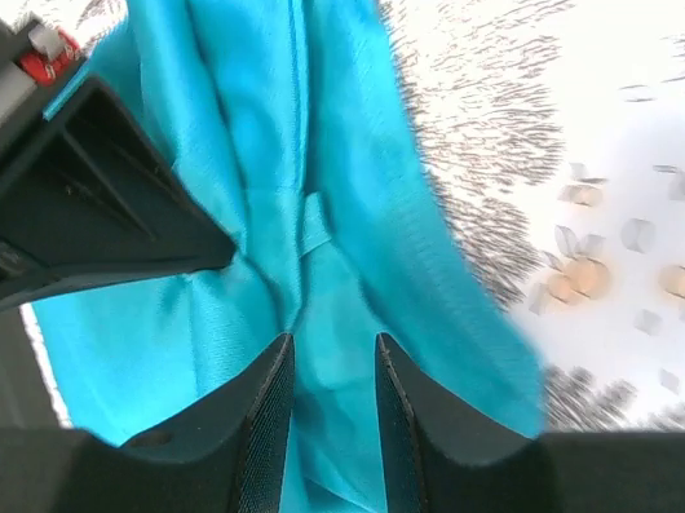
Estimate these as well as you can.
- Is the teal cloth at column 255, row 73 at a distance of less than 5.6 cm from the tips of the gripper fingers?
- no
